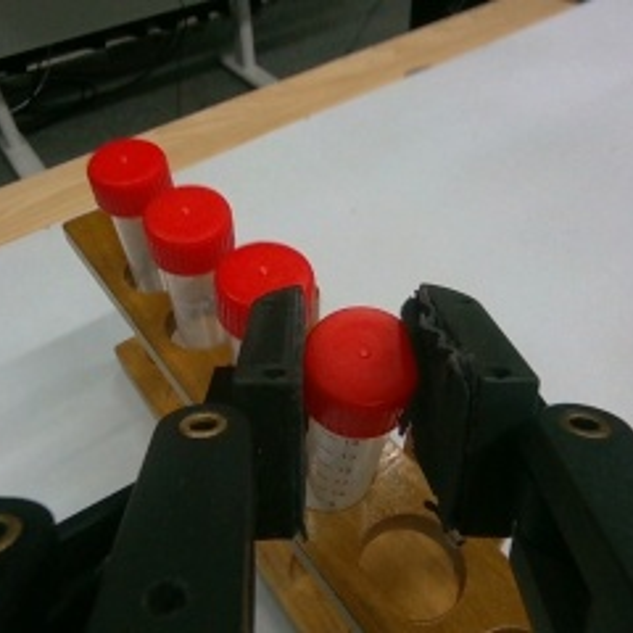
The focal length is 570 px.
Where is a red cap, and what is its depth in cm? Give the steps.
Position in the image: (362, 375)
Opposite edges: (360, 309), (360, 436)
Size in the image = 436 - 309 = 127 px
True size ≈ 2.0 cm
Distance = focal length · true size / size in the image = 570 · 2.0 / 127 = 9.0 cm
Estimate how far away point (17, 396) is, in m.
0.26
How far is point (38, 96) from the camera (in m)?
1.75
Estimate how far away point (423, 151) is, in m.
0.39
